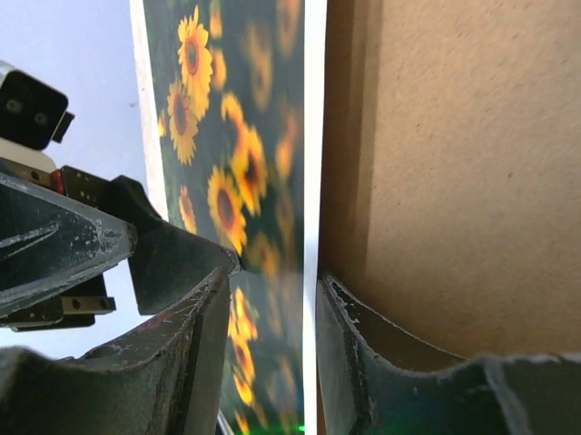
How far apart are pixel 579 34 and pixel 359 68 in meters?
0.055

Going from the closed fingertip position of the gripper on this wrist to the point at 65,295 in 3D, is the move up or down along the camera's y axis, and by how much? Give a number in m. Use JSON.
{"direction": "down", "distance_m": 0.021}

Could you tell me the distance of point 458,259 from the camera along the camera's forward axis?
0.306ft

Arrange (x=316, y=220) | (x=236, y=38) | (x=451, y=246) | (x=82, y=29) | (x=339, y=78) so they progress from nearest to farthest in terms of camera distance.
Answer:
(x=451, y=246)
(x=339, y=78)
(x=316, y=220)
(x=236, y=38)
(x=82, y=29)

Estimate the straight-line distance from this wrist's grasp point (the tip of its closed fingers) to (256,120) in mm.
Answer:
68

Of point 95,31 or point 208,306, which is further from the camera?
point 95,31

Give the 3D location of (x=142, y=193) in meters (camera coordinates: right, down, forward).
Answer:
(-0.105, -0.017, 0.274)

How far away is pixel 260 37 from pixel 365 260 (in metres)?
0.097

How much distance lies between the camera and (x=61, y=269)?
0.146 m

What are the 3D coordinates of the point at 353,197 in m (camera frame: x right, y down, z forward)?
(0.020, -0.006, 0.123)

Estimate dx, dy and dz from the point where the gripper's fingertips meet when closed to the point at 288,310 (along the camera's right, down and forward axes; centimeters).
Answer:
(0.6, 2.1, 2.9)

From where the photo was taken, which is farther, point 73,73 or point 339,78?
point 73,73

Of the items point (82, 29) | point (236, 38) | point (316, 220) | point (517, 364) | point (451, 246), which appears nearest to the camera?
point (517, 364)

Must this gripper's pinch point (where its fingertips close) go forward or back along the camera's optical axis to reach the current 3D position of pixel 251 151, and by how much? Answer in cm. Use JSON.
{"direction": "forward", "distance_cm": 3.4}

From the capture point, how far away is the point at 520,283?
0.081 metres

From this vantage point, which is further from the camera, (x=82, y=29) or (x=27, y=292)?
(x=82, y=29)

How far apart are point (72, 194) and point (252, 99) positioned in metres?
0.135

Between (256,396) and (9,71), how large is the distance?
0.239 m

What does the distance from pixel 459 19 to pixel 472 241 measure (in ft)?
0.156

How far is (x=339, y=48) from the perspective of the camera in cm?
11.6

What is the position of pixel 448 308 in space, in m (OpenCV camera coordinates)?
(0.039, 0.023, 0.099)

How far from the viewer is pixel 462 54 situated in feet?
0.272

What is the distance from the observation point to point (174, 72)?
10.58 inches

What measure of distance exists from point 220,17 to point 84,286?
16.6cm

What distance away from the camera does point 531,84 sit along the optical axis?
0.237 feet

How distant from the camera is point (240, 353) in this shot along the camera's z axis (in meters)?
0.257

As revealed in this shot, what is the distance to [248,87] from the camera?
0.566 feet
